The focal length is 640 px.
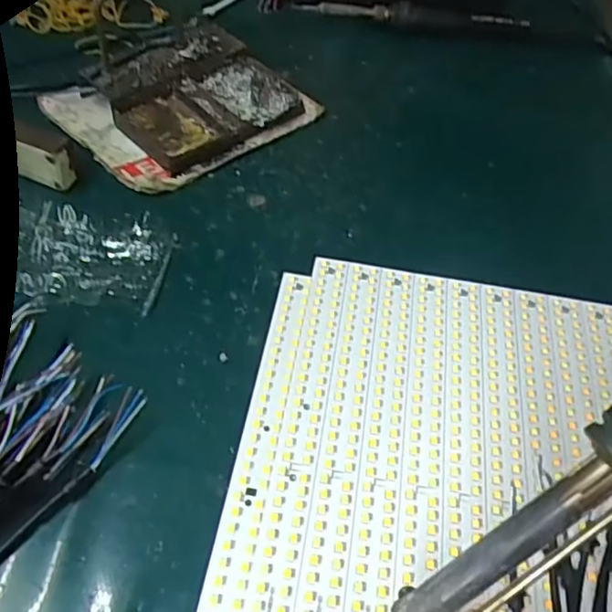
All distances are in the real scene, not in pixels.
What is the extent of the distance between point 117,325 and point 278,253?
96mm

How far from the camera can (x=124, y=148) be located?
0.394 metres

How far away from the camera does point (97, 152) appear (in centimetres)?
39.0

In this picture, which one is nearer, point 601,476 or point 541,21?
point 601,476

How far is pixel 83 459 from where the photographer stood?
0.857 ft

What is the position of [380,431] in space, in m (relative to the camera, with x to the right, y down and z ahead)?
(0.033, 0.056, 0.286)

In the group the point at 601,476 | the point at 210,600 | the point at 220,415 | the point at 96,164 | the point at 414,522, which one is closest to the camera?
the point at 601,476

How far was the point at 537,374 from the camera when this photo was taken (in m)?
0.312

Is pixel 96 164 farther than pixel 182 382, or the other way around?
pixel 96 164

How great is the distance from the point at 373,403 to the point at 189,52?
0.915 feet

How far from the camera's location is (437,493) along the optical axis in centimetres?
26.9

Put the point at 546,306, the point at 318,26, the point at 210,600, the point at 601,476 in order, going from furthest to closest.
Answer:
the point at 318,26, the point at 546,306, the point at 210,600, the point at 601,476

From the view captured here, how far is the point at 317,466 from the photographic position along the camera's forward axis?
273 mm

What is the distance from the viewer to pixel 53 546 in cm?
24.3

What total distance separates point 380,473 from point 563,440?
87 mm

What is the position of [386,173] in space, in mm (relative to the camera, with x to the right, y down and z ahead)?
(52, -85, 408)

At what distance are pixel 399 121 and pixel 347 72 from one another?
63mm

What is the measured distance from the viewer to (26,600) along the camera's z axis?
23.1 cm

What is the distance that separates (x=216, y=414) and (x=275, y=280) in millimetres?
86

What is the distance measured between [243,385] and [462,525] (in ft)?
0.372

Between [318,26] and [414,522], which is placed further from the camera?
[318,26]

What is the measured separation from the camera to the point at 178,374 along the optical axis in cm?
29.9

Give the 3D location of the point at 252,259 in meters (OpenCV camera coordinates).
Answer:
(-0.029, -0.025, 0.349)
